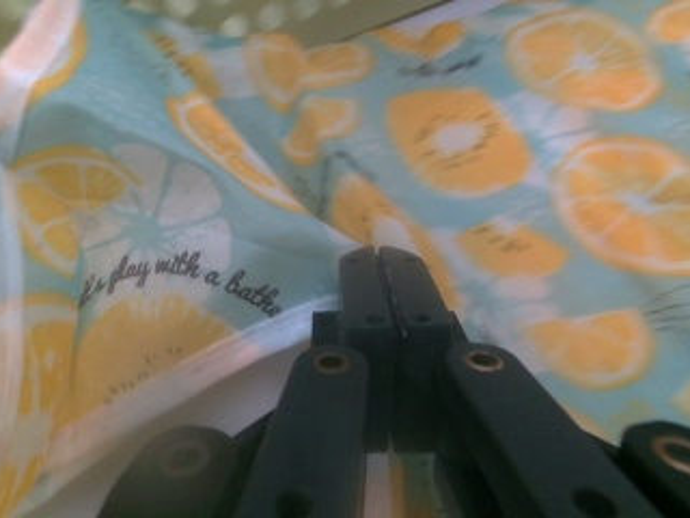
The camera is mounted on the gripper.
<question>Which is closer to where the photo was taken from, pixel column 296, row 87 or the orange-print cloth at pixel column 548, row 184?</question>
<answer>The nearer one is the orange-print cloth at pixel column 548, row 184.</answer>
